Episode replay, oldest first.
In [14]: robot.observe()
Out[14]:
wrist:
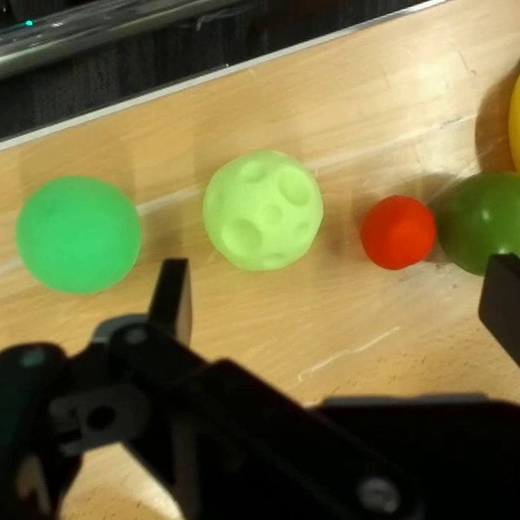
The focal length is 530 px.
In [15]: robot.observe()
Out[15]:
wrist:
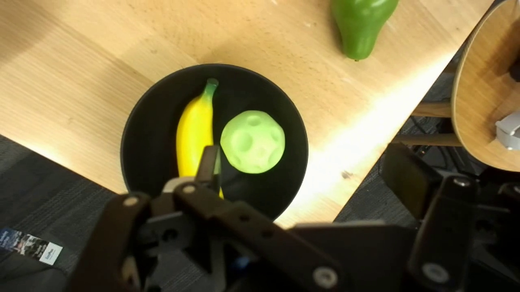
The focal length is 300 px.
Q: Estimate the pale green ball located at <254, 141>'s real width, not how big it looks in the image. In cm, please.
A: It's about 6.2 cm across.
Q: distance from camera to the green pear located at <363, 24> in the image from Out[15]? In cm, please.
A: Its depth is about 29.9 cm.
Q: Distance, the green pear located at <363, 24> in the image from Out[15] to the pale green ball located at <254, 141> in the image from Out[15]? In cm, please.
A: It comes to 16.2 cm.
